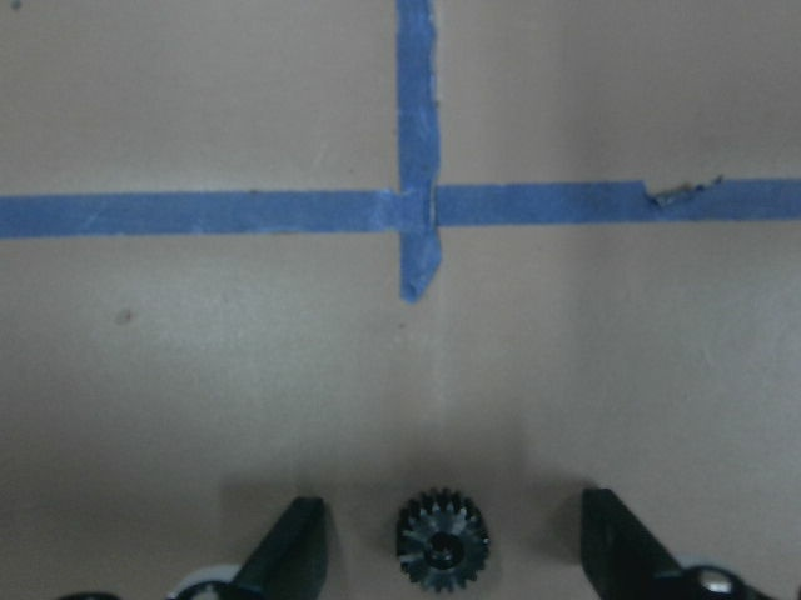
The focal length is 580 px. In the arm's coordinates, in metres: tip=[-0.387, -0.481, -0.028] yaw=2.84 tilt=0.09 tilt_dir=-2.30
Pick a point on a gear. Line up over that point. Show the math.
Gear: pixel (443, 540)
Spot straight below the gripper: (448, 510)
Offset right in the picture ≈ -0.003 m
Offset up in the picture ≈ 0.001 m
Picture right, in the arm's axes = (cos(yaw), sin(yaw)) = (cos(2.84), sin(2.84)) = (-0.955, 0.297)
Picture up, in the arm's axes = (-sin(yaw), cos(yaw)) = (-0.297, -0.955)
Move = offset right · picture right + offset up · picture up = -0.003 · (-0.955, 0.297) + 0.001 · (-0.297, -0.955) = (0.003, -0.002) m
Target = tip + move = (-0.387, -0.481) + (0.003, -0.002) = (-0.384, -0.483) m
Distance to move = √(0.003² + (-0.002)²) = 0.004 m
Lined up already (within 0.02 m)? 0.004 < 0.02, so yes
